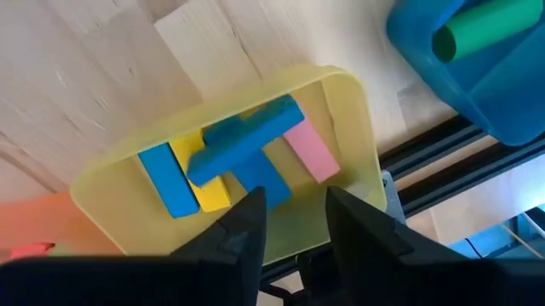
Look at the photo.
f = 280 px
Prompt: quick one: does the tray located at (358, 111) move right or left to get to the green cylinder located at (485, 26)?
Response: right

Prompt: The tray located at (358, 111) won't move. To reach it, does the green cylinder located at (485, 26) go up or down in the image?
Response: down

